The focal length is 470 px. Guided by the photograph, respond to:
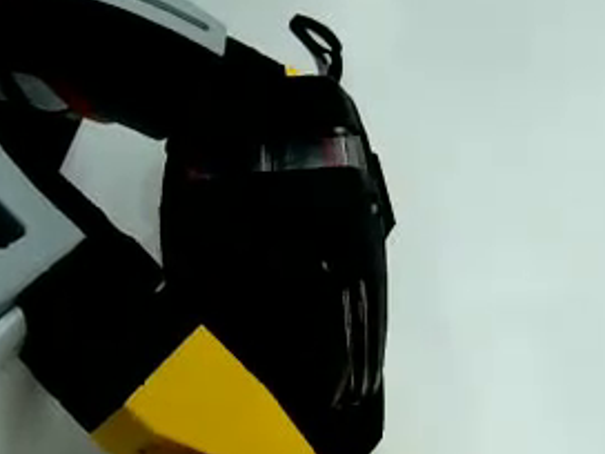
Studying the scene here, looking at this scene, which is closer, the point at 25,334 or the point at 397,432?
the point at 25,334

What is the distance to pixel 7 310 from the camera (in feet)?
0.22

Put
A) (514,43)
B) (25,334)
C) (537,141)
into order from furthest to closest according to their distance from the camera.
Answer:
1. (514,43)
2. (537,141)
3. (25,334)

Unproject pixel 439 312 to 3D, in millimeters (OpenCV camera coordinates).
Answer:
(48, 30, 158)

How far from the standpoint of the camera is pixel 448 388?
140 millimetres

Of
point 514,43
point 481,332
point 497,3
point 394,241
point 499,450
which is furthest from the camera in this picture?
point 497,3

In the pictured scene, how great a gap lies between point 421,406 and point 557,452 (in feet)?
0.16

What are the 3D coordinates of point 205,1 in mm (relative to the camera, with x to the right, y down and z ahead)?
(-81, -187, 353)

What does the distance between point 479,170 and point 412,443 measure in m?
0.12

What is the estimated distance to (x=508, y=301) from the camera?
158 millimetres

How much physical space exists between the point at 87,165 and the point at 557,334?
0.23 metres

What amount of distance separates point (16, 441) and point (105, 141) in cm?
15.9

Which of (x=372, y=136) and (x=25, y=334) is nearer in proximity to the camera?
(x=25, y=334)

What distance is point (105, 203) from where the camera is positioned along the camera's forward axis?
20.4cm

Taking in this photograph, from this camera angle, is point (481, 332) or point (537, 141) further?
point (537, 141)

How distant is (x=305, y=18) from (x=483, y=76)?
13.3cm

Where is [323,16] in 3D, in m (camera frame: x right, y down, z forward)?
(0.014, -0.149, 0.310)

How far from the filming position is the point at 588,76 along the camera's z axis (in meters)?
0.25

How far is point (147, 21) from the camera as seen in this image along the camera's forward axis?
123 millimetres

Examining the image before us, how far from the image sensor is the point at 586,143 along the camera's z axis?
21.1 centimetres

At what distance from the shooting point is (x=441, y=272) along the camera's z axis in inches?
6.63

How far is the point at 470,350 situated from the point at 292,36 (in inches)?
9.31

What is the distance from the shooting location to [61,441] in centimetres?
13.4
